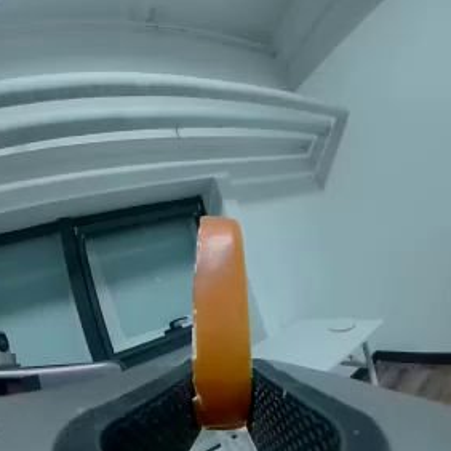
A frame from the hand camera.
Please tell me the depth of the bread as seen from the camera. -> Looks like 9.6 cm.
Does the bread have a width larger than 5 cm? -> no
